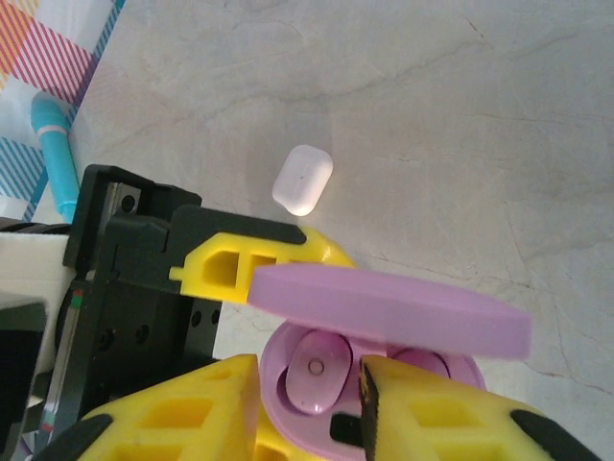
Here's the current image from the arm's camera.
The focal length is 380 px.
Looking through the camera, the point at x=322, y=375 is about 9.8 centimeters away.
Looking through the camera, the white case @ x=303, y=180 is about 31.8 centimeters away.
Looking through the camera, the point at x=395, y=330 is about 6.3 centimeters away.
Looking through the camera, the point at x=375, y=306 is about 6.5 centimeters away.
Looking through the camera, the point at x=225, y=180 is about 39.0 centimeters away.
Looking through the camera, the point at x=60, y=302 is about 11.6 centimeters away.
